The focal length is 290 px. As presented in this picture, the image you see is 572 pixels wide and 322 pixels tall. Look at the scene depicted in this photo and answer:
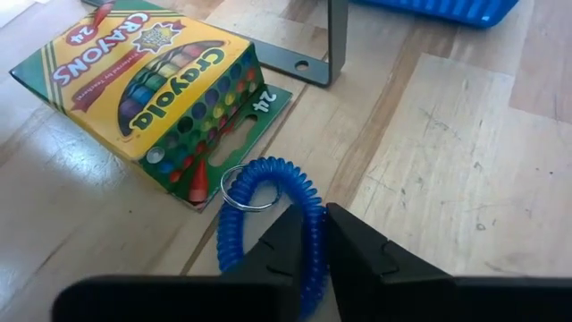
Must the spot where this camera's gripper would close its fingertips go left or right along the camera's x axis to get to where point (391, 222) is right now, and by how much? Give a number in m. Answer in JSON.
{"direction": "right", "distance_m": 0.028}

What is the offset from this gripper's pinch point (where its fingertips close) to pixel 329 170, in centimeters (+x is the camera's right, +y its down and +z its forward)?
(0.7, -1.6, 1.2)

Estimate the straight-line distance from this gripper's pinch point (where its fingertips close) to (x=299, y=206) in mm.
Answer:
7

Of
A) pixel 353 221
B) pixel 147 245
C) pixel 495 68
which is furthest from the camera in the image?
pixel 495 68

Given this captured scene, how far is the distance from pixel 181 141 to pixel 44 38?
159mm

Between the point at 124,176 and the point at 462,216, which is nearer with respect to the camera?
the point at 462,216

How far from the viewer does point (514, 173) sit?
0.11 m

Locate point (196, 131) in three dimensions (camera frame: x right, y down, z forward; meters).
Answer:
(-0.038, -0.013, 0.119)

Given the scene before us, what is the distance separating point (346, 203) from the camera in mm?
114

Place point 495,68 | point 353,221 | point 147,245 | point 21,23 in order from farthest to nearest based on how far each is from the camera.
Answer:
point 21,23
point 495,68
point 147,245
point 353,221

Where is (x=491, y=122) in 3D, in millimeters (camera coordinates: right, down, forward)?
(88, -18, 124)

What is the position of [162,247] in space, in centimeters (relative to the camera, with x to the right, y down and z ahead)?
(-5.0, 3.3, 11.3)

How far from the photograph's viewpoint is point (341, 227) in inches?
3.28

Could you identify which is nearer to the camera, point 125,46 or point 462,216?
point 462,216

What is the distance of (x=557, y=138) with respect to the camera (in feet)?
0.38

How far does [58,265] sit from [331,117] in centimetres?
12.9

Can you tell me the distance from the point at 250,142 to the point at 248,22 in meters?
0.09

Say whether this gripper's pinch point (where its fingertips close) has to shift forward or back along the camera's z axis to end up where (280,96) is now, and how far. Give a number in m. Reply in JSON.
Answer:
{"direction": "forward", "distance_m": 0.032}

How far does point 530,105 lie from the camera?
0.413 ft

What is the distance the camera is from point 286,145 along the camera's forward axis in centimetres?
13.0

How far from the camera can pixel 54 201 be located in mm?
129

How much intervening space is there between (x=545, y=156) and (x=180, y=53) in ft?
0.51

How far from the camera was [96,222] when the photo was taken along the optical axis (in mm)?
122

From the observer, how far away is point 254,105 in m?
0.14

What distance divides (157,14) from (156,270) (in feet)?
0.40
